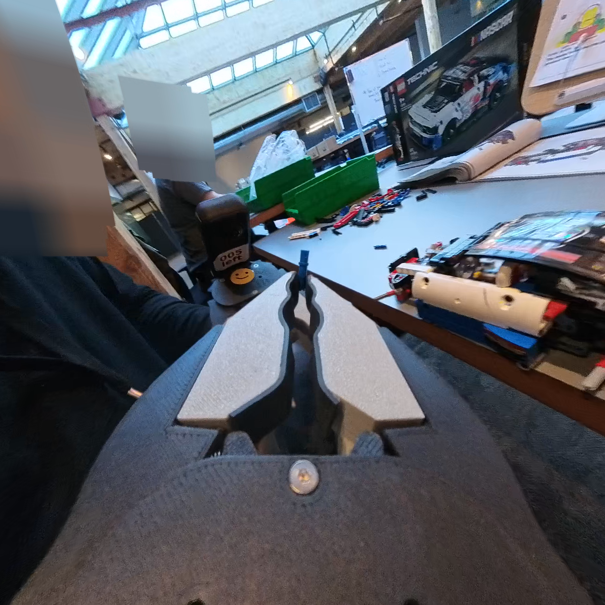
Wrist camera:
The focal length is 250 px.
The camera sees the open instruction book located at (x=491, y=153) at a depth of 502 mm.
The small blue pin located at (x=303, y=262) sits 145 mm from the camera.
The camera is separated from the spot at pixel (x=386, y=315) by 307 mm.
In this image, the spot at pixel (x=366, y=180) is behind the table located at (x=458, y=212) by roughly 377 mm.
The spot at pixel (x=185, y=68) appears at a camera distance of 4370 mm.
